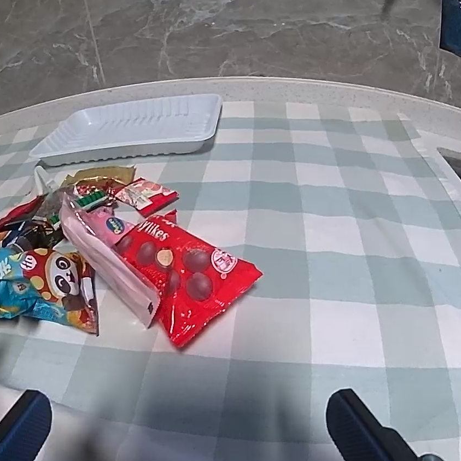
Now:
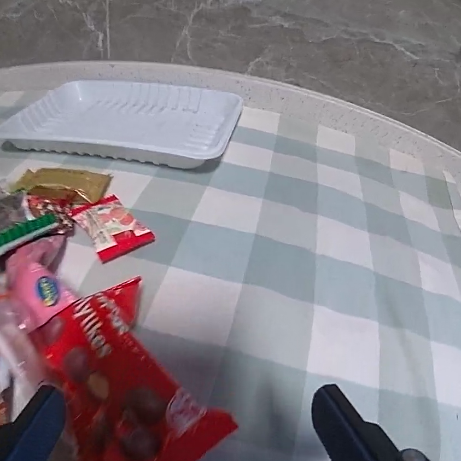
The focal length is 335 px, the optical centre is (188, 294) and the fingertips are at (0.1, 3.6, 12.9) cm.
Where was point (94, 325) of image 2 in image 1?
[154, 227]
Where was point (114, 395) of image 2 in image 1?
[176, 259]
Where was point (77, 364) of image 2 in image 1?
[147, 250]
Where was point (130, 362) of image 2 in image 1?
[182, 238]
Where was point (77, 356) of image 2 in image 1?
[147, 246]
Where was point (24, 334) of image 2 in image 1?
[107, 245]
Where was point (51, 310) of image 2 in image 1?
[120, 235]
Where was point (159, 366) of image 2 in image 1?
[201, 240]
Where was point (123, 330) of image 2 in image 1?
[174, 225]
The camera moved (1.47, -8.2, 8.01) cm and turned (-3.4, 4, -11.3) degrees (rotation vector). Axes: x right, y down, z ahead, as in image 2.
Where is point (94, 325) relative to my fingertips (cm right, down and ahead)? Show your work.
Match in image 1: (154, 227)
Lens distortion: small
With the camera's turn undone = (154, 227) rotated by (3.4, -4, 11.3) degrees = (146, 198)
Shift in y = 198 - 325 = -127 px
Pixels from centre = 198 - 294 = -96 px
Depth = (focal length · move down - pixels from centre · move ahead) / shift = (335 · (-8.2) - (-96) · 8.01) / (-127) = (-2747 - (-768.96)) / (-127) = -1978.04 / (-127) = 15.6 cm
Right of the camera = (x - centre x) · depth / focal length = (94 - 188) · 15.6 / 335 = -4.4 cm
Down from the camera = (y - centre y) · depth / focal length = (325 - 294) · 15.6 / 335 = 1.4 cm
Offset = (right, down, depth) - fingertips = (-4.4, 1.4, 15.6) - (0.1, 3.6, 12.9) = (-4.5, -2.2, 2.7) cm
Would the fingertips close on that exact spot? no
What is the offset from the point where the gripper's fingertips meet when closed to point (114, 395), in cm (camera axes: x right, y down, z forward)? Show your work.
Match in image 1: (176, 259)
Lens distortion: small
With the camera's turn undone = (176, 259) rotated by (3.4, -4, 11.3) degrees = (162, 235)
Shift in y = 235 - 395 = -160 px
Pixels from centre = 235 - 294 = -59 px
Depth = (focal length · move down - pixels from centre · move ahead) / shift = (335 · (-8.2) - (-59) · 8.01) / (-160) = (-2747 - (-472.59)) / (-160) = -2274.41 / (-160) = 14.2 cm
Right of the camera ≈ -3.3 cm
Down from the camera ≈ 4.5 cm
Offset = (right, down, depth) - fingertips = (-3.3, 4.5, 14.2) - (0.1, 3.6, 12.9) = (-3.4, 0.9, 1.3) cm
Would the fingertips close on that exact spot? maybe
